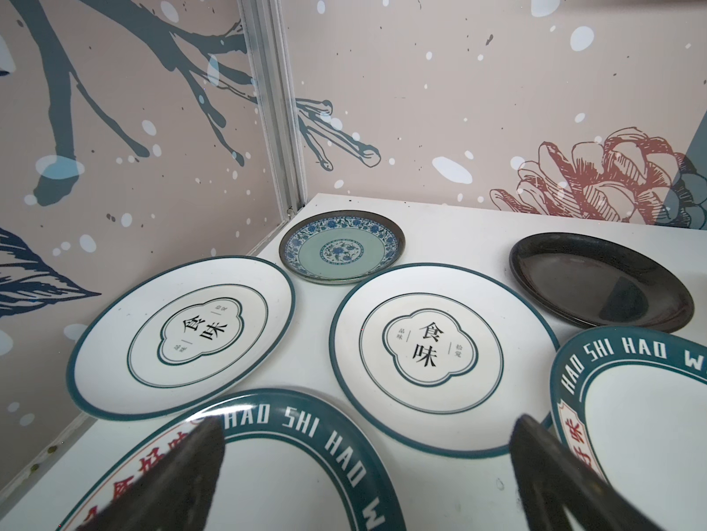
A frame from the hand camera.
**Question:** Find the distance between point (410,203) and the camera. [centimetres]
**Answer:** That's 47.6cm.

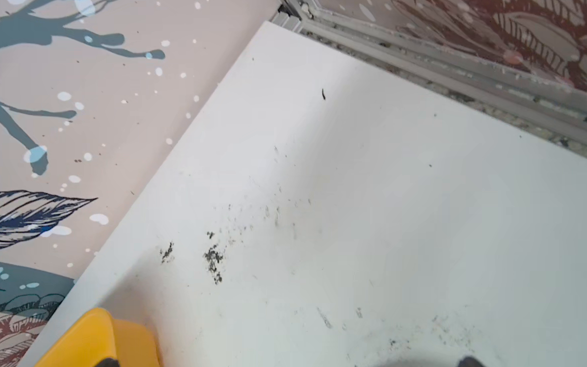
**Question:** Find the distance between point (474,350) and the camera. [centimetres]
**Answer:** That's 23.9cm.

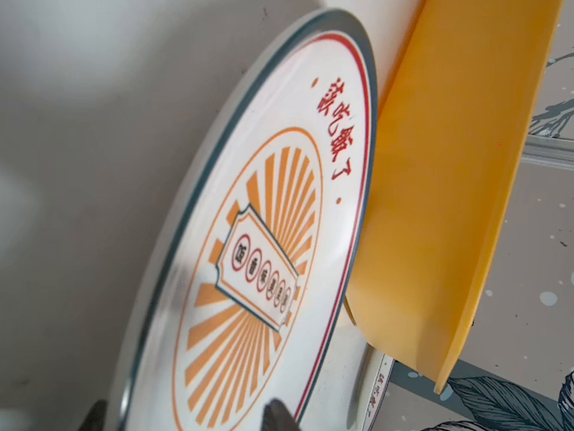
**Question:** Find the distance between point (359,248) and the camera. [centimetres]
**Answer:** That's 24.3cm.

